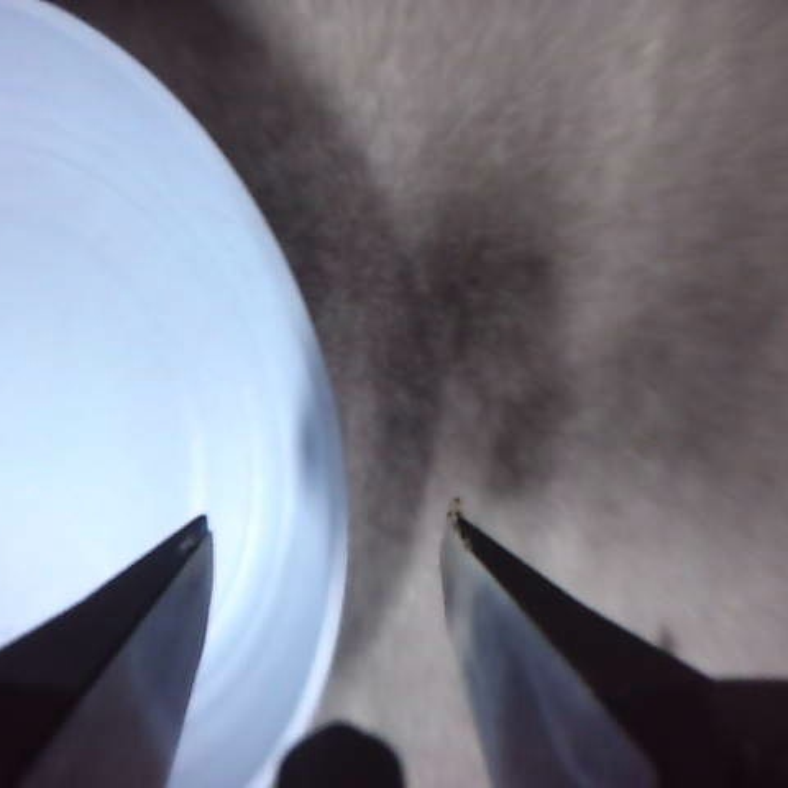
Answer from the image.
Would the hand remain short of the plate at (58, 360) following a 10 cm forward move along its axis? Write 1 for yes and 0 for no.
0
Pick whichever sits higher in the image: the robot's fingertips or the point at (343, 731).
In the image, the robot's fingertips appear higher than the point at (343, 731).
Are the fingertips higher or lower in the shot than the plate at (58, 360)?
In the shot, the fingertips appear lower than the plate at (58, 360).
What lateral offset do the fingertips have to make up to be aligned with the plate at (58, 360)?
Around 0.064 m to the left.
